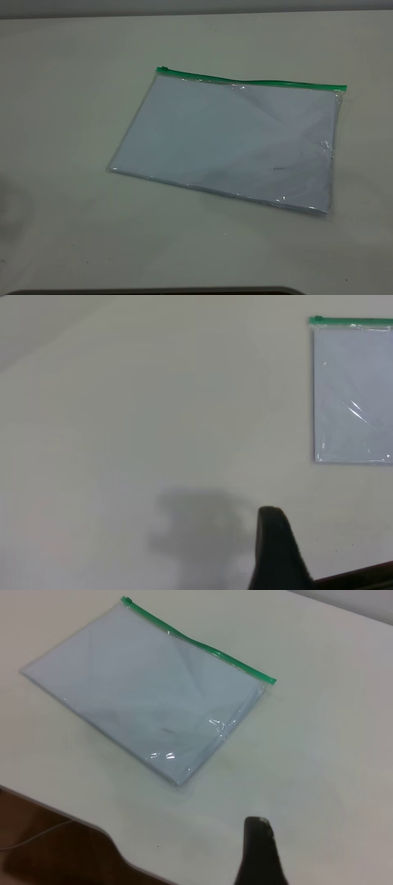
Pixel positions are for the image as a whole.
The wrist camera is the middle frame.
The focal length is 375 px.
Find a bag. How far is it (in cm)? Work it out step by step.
Pixel: (353, 390)
Opposite edges: (350, 318), (350, 463)
Apparent span = 463 - 318 = 145 px
True span: about 22.9 cm
Depth = focal length * true span / apparent span = 375 * 22.9 / 145 = 59.2 cm
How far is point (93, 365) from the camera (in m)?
0.62
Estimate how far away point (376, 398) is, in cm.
58.4
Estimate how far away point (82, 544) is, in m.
0.59
